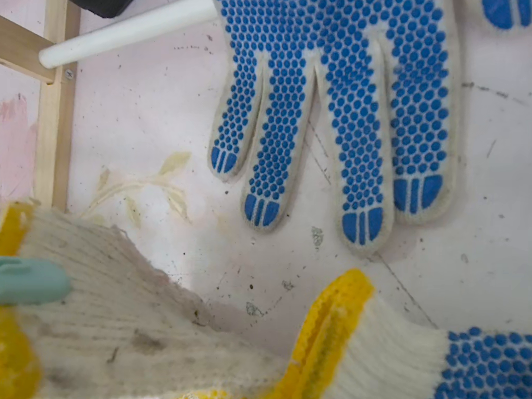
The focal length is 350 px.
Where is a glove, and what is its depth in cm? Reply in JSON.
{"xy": [335, 16], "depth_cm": 14.3}
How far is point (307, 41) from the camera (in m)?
0.152
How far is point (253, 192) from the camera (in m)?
0.178
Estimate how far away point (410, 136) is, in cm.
13.6
